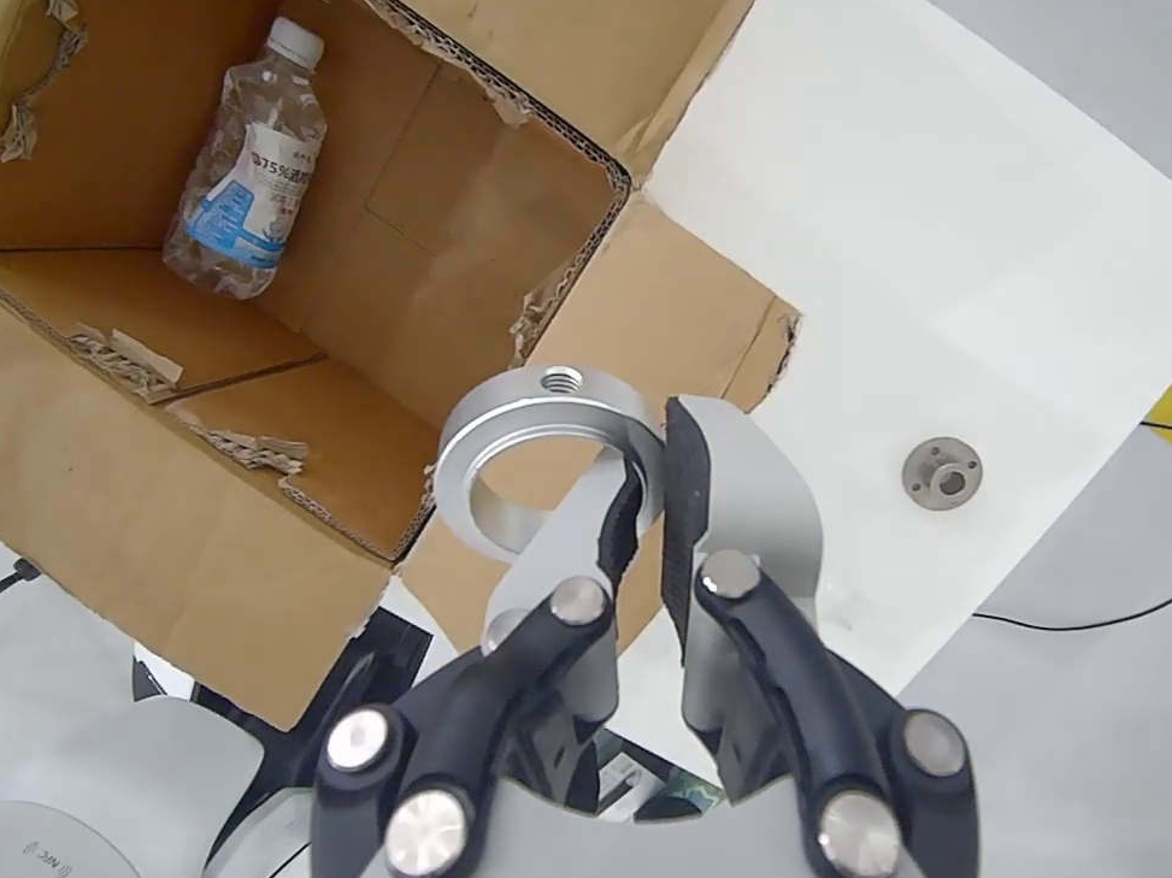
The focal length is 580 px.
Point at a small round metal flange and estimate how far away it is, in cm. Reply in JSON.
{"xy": [942, 472], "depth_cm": 40.6}
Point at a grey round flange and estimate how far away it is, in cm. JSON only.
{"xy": [535, 401], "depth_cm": 11.7}
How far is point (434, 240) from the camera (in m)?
0.412
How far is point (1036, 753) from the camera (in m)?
1.162
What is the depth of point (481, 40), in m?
0.216
